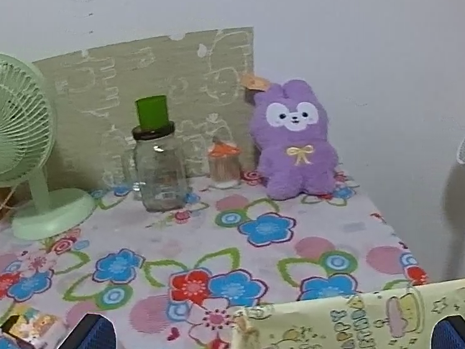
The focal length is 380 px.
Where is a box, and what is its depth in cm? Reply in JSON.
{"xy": [283, 343], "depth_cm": 27.9}
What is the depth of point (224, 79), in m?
0.69
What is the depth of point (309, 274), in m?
0.46
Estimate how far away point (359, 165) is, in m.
0.80
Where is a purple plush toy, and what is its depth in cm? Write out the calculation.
Location: (298, 160)
Opposite edges: (258, 146), (327, 133)
Apparent size = √((327 - 258)² + (146 - 133)²) = 70 px
Actual size ≈ 12.0 cm
Depth = focal length × actual size / apparent size = 380 × 12.0 / 70 = 65.1 cm
